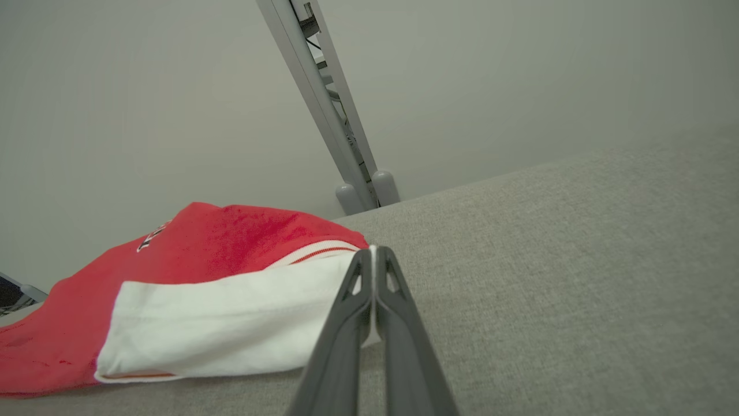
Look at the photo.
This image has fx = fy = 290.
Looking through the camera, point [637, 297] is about 0.125 m away.
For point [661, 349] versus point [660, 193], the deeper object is point [660, 193].
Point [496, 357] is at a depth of 0.127 m.
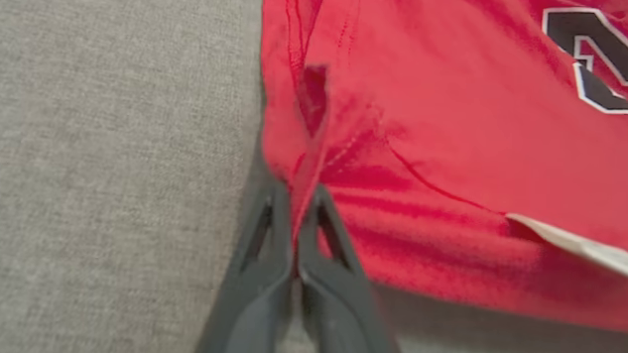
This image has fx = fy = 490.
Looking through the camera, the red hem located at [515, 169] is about 0.180 m away.
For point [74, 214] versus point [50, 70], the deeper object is point [50, 70].
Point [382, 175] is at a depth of 0.145 m.
